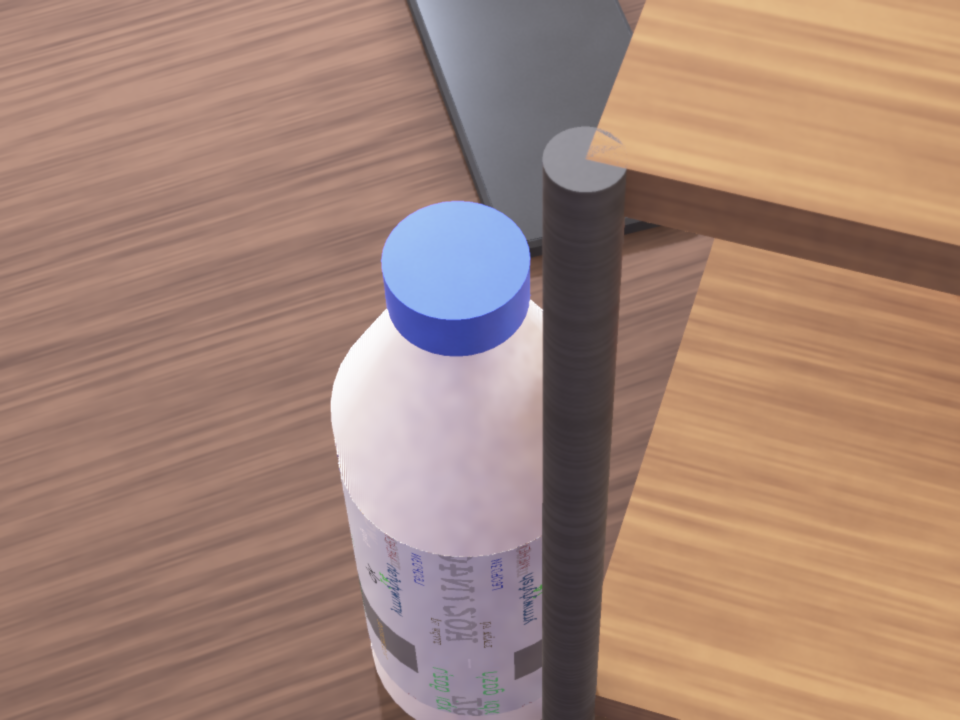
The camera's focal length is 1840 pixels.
Q1. Please determine how far apart the spot at (134, 166) and the bottle at (449, 468) are. Reply in plain English.
A1. The estimated distance from the bottle at (449, 468) to the spot at (134, 166) is 26.4 cm.

Q2. Which lies at the greater depth: the spot at (464, 149) or the bottle at (449, 468)? Reply in plain English.
A2. Of the spot at (464, 149) and the bottle at (449, 468), the more remote from the camera is the spot at (464, 149).

Q3. I want to know how far the spot at (134, 166) is from the camera. Reply in plain English.
A3. In camera coordinates, the spot at (134, 166) has a depth of 61.7 cm.

Q4. The spot at (800, 477) vs the spot at (491, 167): is the first one nearer the camera?
A4. Yes

Q5. Find the difference in distance from the camera, the spot at (300, 285) versus the spot at (487, 434). Reply in plain English.
A5. The spot at (300, 285) is more remote from the camera than the spot at (487, 434) by 19.8 cm.

Q6. At what distance from the camera does the spot at (13, 149) appear? Reply in plain English.
A6. The camera is separated from the spot at (13, 149) by 62.3 cm.

